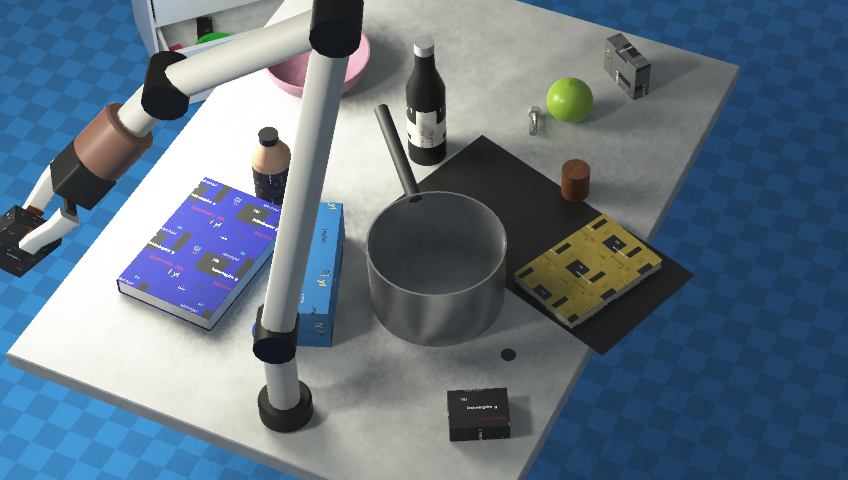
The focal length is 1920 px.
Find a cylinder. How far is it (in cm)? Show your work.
Pixel: (575, 180)
Edges: (575, 159), (575, 201)
Size in pixels = 201 − 159 = 42 px
Actual size ≈ 6.4 cm
Distance from the camera = focal length × actual size / size in pixels = 1920 × 6.4 / 42 = 292.6 cm
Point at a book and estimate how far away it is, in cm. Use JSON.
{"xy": [204, 254], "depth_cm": 283.0}
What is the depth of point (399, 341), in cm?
274.7
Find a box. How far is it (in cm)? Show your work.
Pixel: (627, 66)
Edges: (605, 44), (648, 88)
Size in pixels = √((648 − 605)² + (88 − 44)²) = 62 px
Actual size ≈ 9.8 cm
Distance from the camera = focal length × actual size / size in pixels = 1920 × 9.8 / 62 = 303.5 cm
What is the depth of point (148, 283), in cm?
279.5
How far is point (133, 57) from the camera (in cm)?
418.8
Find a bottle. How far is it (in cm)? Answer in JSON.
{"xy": [270, 166], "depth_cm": 284.9}
